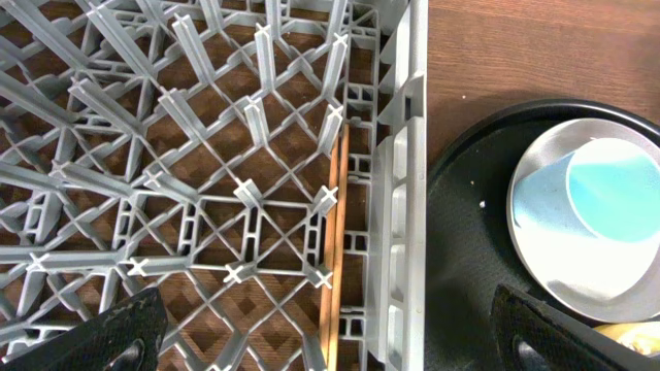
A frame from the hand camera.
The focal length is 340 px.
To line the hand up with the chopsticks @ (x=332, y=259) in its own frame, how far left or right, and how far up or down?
The gripper should go 0.2 cm to the right and 9.8 cm down.

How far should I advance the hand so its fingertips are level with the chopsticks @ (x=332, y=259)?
Roughly 14.4 cm ahead of the tips.

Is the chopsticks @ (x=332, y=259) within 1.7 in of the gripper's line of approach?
No

